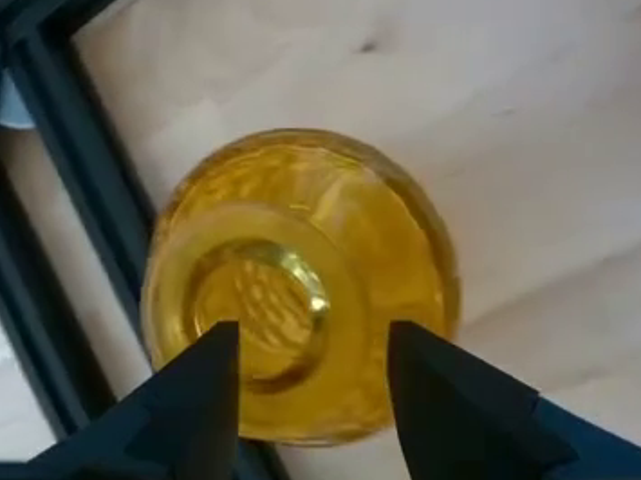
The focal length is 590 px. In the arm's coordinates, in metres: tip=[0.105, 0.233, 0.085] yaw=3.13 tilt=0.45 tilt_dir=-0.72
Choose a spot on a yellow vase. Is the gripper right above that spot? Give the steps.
Yellow vase: at (297, 287)
Spot straight below the gripper: (311, 344)
Error right in the picture ≈ -0.002 m
Error up in the picture ≈ 0.011 m
Picture right, in the arm's axes = (cos(yaw), sin(yaw)) = (cos(3.13), sin(3.13)) = (-1.000, 0.012)
Picture up, in the arm's axes = (-sin(yaw), cos(yaw)) = (-0.012, -1.000)
Move = error right × picture right + error up × picture up = -0.002 × (-1.000, 0.012) + 0.011 × (-0.012, -1.000) = (0.002, -0.011) m
Goal = tip + move = (0.105, 0.233) + (0.002, -0.011) = (0.107, 0.222) m
Distance to move = √(0.002² + (-0.011)²) = 0.011 m
Lined up (within 0.02 m)? 0.011 < 0.02, so yes
